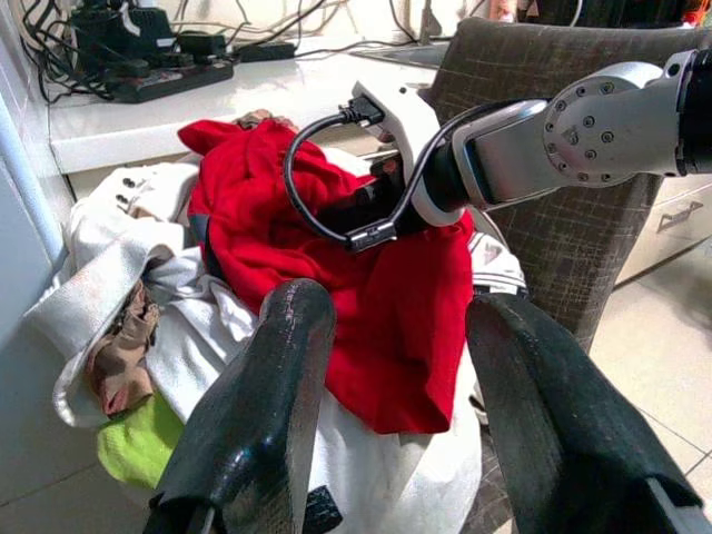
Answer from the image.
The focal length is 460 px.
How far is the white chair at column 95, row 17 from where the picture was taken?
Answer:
white chair not found
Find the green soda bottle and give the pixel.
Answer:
not in frame
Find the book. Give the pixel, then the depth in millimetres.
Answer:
can't see any book
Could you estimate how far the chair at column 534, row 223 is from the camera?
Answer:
553 mm
